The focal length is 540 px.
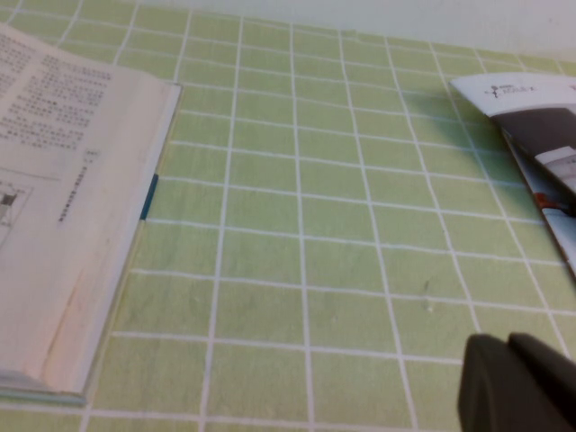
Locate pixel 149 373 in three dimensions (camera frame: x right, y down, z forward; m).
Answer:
(-0.065, 0.070, 0.262)

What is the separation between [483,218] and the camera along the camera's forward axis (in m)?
0.388

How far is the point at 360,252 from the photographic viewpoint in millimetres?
343

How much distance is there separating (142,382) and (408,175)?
0.245m

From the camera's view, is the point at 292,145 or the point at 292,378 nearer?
the point at 292,378

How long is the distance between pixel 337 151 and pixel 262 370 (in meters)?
0.196

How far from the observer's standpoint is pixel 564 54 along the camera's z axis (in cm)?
59.5

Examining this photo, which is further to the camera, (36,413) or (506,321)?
(506,321)

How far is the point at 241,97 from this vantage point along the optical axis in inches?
17.29

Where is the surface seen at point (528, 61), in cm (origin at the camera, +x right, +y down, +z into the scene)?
(25.7, -17.6, 58.5)

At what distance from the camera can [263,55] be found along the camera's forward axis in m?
0.493

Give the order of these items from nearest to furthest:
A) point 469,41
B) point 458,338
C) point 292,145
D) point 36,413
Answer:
point 36,413 < point 458,338 < point 292,145 < point 469,41

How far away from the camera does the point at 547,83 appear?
49.6 cm

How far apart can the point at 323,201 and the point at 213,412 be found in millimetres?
167

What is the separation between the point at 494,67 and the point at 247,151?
1.022ft

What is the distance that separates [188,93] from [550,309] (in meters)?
0.299

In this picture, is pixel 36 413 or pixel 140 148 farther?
pixel 140 148

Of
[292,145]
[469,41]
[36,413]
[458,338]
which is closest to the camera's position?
[36,413]

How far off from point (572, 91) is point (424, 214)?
222 mm

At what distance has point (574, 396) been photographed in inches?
3.54

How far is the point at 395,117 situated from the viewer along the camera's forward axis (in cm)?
46.1

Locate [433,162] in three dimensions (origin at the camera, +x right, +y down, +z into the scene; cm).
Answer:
(11.4, -5.1, 42.5)

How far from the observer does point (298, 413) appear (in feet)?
0.862
